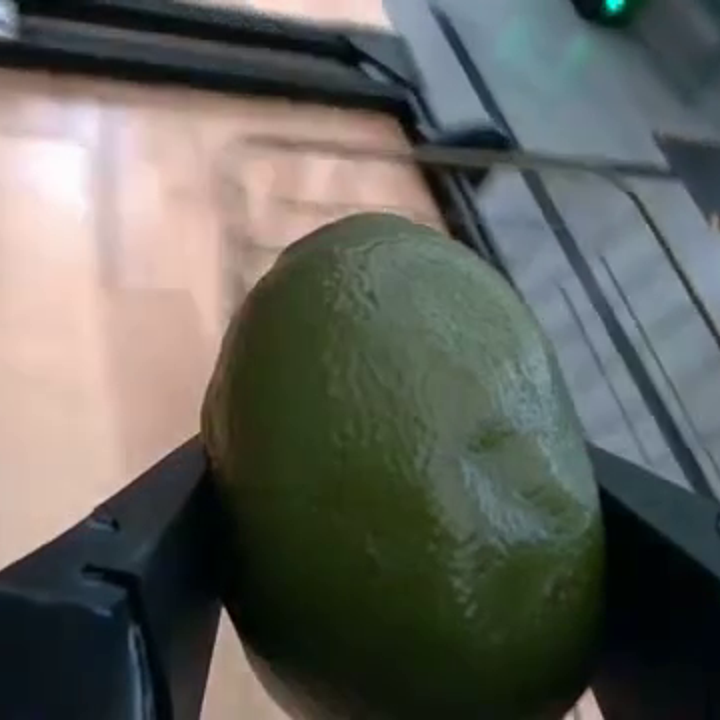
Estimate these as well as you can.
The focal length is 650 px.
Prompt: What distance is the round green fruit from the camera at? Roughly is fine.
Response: 72 millimeters.

